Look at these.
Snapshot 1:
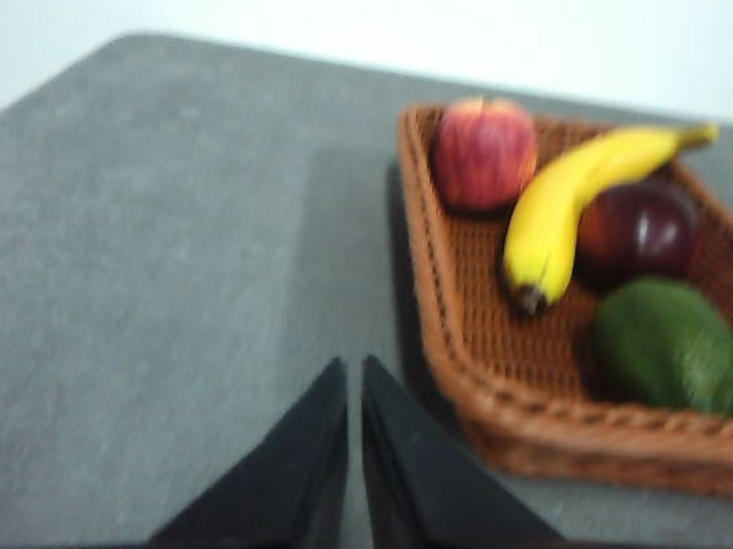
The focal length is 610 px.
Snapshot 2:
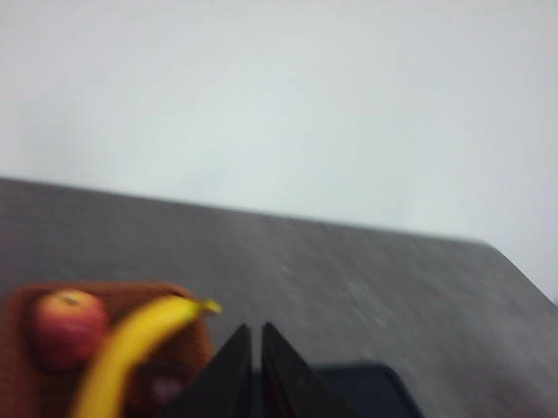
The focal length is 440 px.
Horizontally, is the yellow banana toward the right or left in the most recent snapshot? left
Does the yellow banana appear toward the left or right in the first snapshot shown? right
